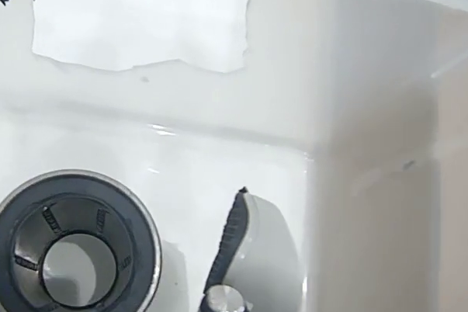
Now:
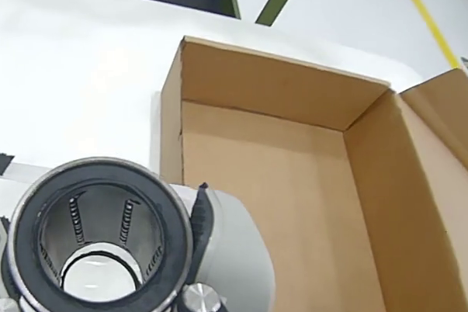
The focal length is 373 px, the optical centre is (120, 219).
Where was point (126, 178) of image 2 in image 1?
moved
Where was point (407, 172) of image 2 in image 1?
out of view
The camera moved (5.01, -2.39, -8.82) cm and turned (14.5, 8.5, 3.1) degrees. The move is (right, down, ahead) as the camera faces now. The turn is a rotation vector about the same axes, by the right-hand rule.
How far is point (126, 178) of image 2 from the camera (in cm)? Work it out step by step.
In image 1: it moved, so can't triangulate
Depth: about 11.4 cm
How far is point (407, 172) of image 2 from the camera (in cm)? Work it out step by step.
In image 1: out of view, so can't triangulate
Depth: about 31.6 cm
